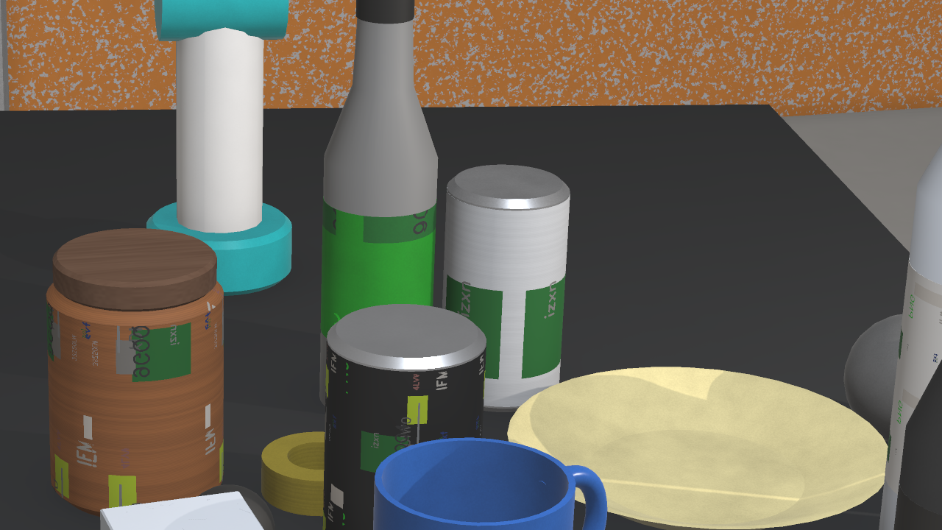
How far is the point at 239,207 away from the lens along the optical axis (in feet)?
4.684

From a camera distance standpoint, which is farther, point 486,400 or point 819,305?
point 819,305

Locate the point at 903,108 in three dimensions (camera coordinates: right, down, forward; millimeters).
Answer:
(761, -275, 4175)

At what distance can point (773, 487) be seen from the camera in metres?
1.200

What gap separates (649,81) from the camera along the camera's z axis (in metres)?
3.997

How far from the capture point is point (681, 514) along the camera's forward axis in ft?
3.831

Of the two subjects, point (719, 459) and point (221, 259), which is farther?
point (221, 259)

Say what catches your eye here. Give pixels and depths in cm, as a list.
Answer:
- jar (135, 369): 111.2 cm

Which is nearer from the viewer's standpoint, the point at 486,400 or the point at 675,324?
the point at 486,400

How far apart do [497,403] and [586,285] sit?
0.209 meters

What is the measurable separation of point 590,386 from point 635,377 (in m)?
0.028

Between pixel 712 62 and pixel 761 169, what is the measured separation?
2.347m

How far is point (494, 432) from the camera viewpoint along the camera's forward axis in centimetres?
125.9

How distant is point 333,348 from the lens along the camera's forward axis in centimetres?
108.3

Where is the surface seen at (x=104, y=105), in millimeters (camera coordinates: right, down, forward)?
(-574, -249, 3708)

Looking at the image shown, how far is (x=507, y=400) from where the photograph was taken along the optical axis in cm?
127.7

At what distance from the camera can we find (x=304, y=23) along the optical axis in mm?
3766

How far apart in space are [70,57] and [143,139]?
2.005 m
